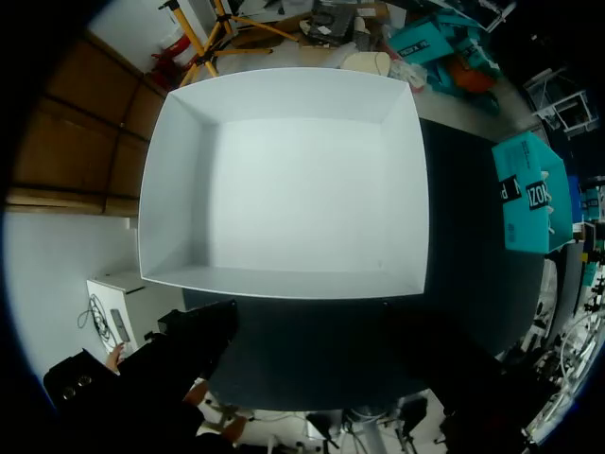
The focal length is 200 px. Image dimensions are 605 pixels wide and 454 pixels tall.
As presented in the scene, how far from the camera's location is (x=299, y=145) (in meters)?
0.340

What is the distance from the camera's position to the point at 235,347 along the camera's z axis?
345 millimetres

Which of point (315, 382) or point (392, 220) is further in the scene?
point (315, 382)

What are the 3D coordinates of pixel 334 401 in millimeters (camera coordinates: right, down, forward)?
(61, 401, 346)

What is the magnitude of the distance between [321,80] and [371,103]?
0.097m

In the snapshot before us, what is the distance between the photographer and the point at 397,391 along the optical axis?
1.133 feet

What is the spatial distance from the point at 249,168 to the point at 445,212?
399mm

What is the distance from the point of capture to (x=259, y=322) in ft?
1.127

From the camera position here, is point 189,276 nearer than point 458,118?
Yes

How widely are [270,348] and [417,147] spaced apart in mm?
422

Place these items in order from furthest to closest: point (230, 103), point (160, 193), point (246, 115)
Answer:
point (246, 115) > point (230, 103) > point (160, 193)

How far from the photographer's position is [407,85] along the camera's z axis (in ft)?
0.659

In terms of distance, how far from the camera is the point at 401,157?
0.261 meters

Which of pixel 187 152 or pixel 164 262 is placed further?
pixel 187 152

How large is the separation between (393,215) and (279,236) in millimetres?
195

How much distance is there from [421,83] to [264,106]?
1.393 m

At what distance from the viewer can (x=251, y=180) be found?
34.0cm

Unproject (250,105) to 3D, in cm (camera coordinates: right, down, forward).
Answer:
(-10.3, -22.5, 29.0)

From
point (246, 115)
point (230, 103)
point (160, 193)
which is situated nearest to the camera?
point (160, 193)

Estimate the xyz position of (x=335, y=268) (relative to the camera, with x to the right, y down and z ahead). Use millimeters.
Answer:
(47, 61, 343)

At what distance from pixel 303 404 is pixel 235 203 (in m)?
0.477

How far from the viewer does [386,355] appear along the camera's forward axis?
34.4cm

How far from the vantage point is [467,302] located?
34.3 centimetres
